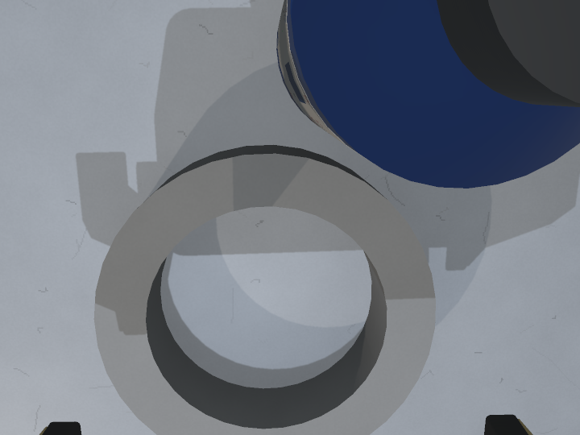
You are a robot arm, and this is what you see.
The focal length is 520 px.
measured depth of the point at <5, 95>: 16.6 cm
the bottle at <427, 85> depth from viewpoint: 6.9 cm
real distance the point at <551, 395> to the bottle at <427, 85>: 18.1 cm
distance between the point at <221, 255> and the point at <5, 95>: 8.7 cm
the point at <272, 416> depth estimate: 17.9 cm
